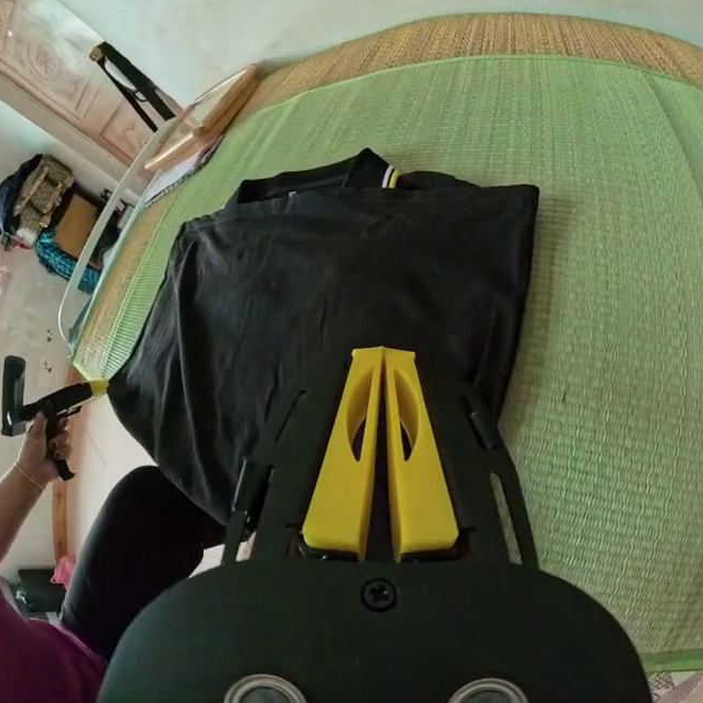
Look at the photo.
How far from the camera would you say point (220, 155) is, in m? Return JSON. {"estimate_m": 0.627}
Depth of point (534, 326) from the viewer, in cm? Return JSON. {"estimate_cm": 21.4}
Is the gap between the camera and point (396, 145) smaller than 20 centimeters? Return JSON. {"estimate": false}
